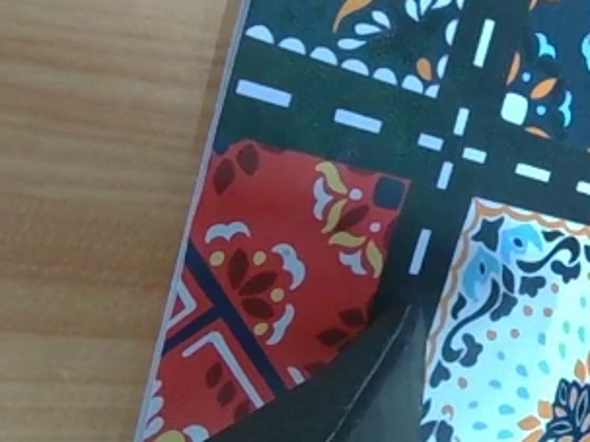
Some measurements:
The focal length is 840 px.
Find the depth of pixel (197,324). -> about 0.136m
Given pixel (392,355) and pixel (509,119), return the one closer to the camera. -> pixel (392,355)
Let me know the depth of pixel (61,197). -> about 0.125m
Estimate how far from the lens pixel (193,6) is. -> about 0.125m
